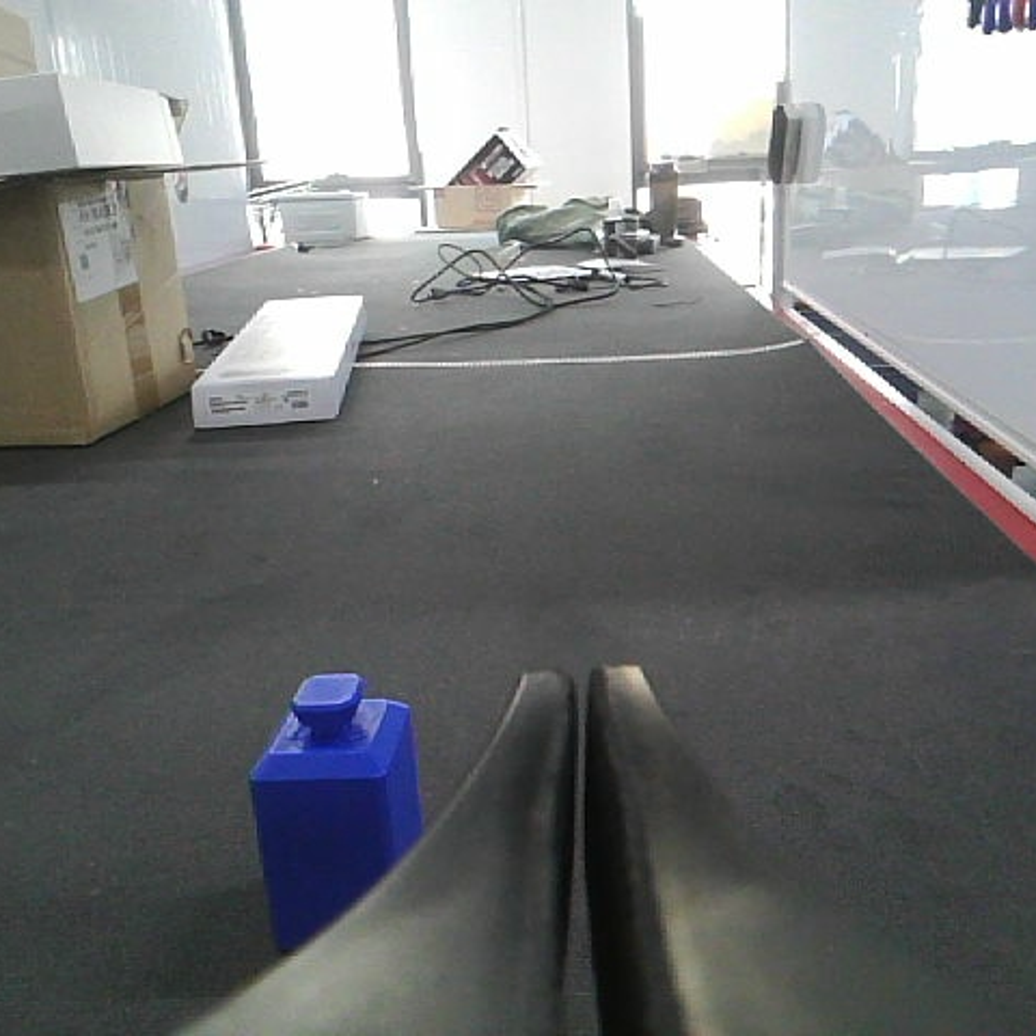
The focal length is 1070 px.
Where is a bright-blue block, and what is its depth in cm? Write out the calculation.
Pixel: (337, 793)
Opposite edges: (257, 819), (418, 797)
Size in pixels = sqrt((418 - 257)**2 + (819 - 797)**2) = 162 px
Physical size ~ 5.5 cm
Distance = focal length * physical size / size in pixels = 1070 * 5.5 / 162 = 36.3 cm
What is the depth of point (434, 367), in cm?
131.8
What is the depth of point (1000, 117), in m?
0.815
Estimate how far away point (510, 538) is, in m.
0.739
